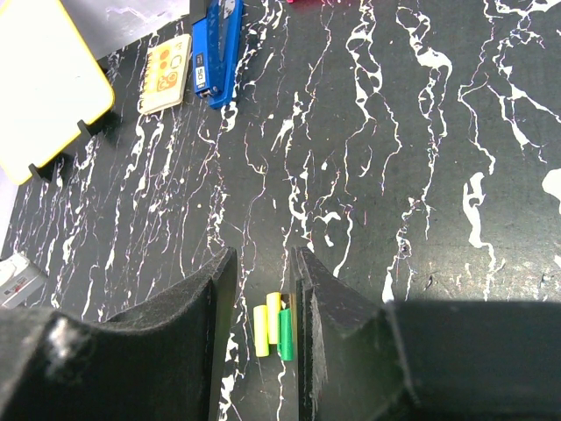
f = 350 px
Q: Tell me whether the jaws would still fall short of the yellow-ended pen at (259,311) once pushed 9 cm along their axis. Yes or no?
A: no
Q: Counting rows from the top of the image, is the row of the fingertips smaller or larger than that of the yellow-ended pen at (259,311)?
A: smaller
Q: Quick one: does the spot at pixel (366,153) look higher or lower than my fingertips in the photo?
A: higher
